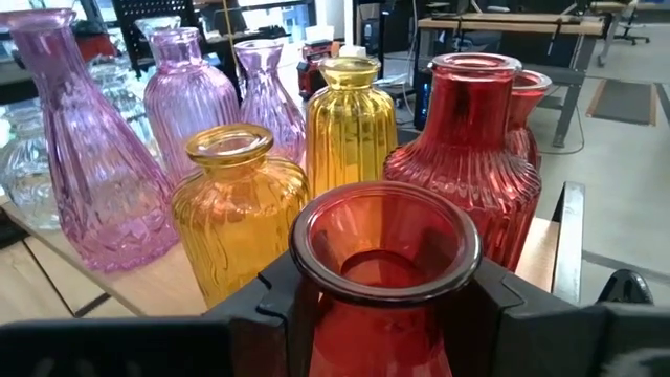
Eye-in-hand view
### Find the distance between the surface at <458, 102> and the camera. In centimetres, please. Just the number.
12.2

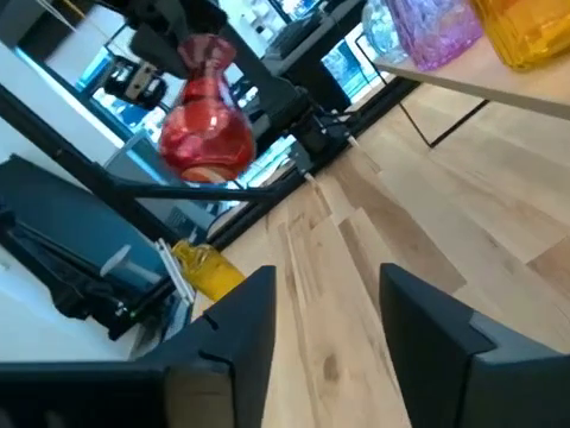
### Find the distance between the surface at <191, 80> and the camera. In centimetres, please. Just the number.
28.4

